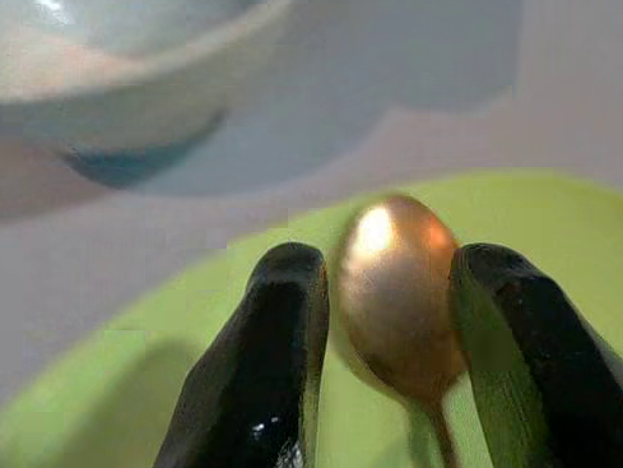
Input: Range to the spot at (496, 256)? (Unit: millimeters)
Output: ~93 mm
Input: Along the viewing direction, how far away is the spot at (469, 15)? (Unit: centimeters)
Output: ~25 cm
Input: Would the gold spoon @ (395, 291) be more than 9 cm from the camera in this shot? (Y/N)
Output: Y
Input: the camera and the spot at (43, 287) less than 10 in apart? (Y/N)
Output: Y
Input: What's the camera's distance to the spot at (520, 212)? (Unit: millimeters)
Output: ~147 mm
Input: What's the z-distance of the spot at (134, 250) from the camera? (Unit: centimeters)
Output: ~17 cm
